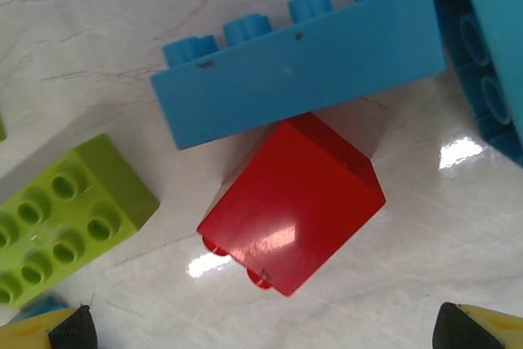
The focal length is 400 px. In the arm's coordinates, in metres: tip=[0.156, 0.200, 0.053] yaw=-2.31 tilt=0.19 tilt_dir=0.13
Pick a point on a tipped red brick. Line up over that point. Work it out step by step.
Tipped red brick: pixel (293, 199)
Spot straight below the gripper: (271, 285)
Error right in the picture ~ 0.005 m
Error up in the picture ~ 0.025 m
Picture right, in the arm's axes = (cos(yaw), sin(yaw)) = (cos(-2.31), sin(-2.31)) = (-0.674, -0.739)
Picture up, in the arm's axes = (-sin(yaw), cos(yaw)) = (0.739, -0.674)
Move = error right * picture right + error up * picture up = 0.005 * (-0.674, -0.739) + 0.025 * (0.739, -0.674) = (0.015, -0.021) m
Target = tip + move = (0.156, 0.200) + (0.015, -0.021) = (0.171, 0.179) m
Distance to move = sqrt(0.015**2 + (-0.021)**2) = 0.026 m
Lined up before the move (within 0.02 m)? 0.026 >= 0.02, so no
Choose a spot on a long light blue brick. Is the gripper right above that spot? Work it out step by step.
Long light blue brick: pixel (298, 67)
Spot straight below the gripper: (271, 285)
Error right in the picture ~ 0.006 m
Error up in the picture ~ 0.057 m
Picture right, in the arm's axes = (cos(yaw), sin(yaw)) = (cos(-2.31), sin(-2.31)) = (-0.674, -0.739)
Picture up, in the arm's axes = (-sin(yaw), cos(yaw)) = (0.739, -0.674)
Move = error right * picture right + error up * picture up = 0.006 * (-0.674, -0.739) + 0.057 * (0.739, -0.674) = (0.038, -0.043) m
Target = tip + move = (0.156, 0.200) + (0.038, -0.043) = (0.194, 0.157) m
Distance to move = sqrt(0.038**2 + (-0.043)**2) = 0.057 m
Lined up (within 0.02 m)? 0.057 >= 0.02, so no
